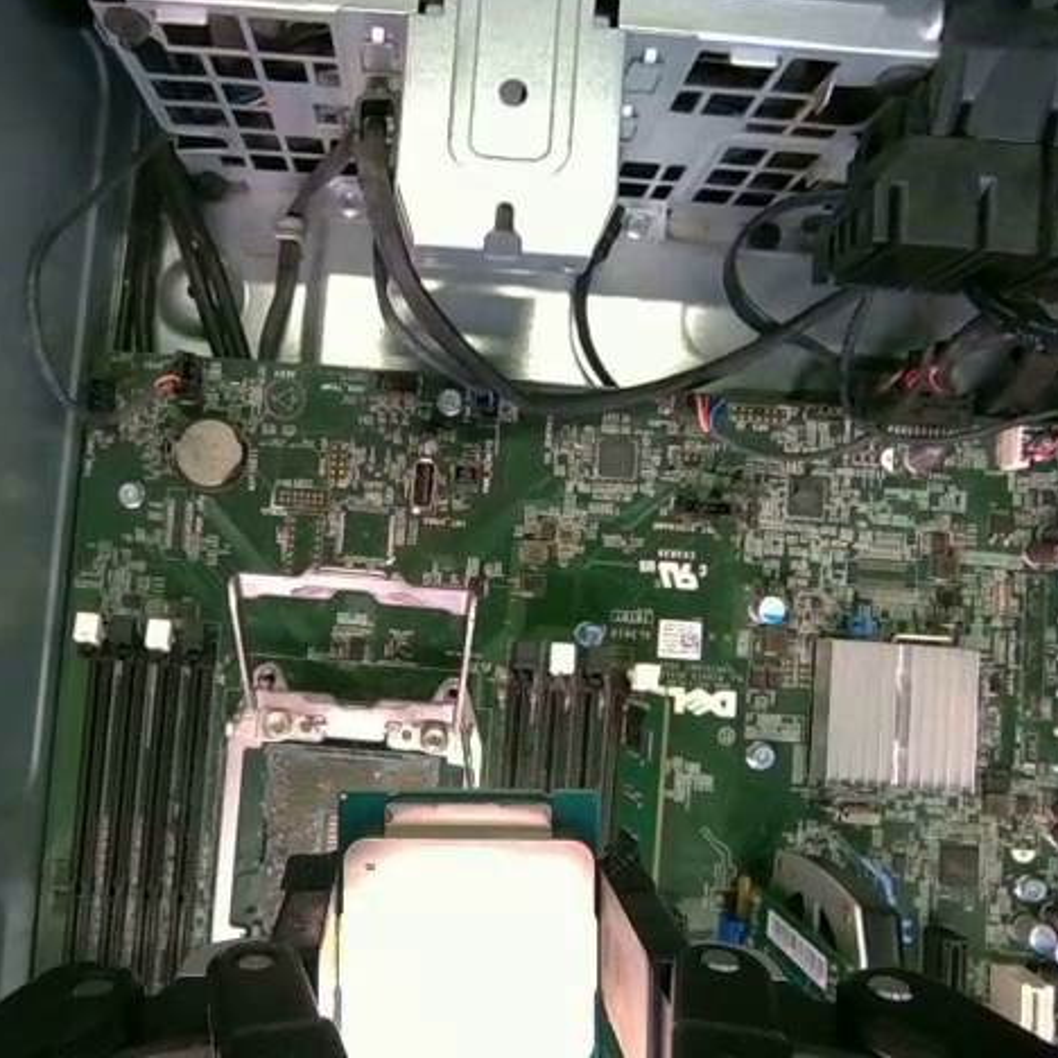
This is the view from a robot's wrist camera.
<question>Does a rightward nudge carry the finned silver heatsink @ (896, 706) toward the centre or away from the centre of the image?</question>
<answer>Away from the centre</answer>
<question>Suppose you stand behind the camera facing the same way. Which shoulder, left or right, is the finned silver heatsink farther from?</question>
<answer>Left</answer>
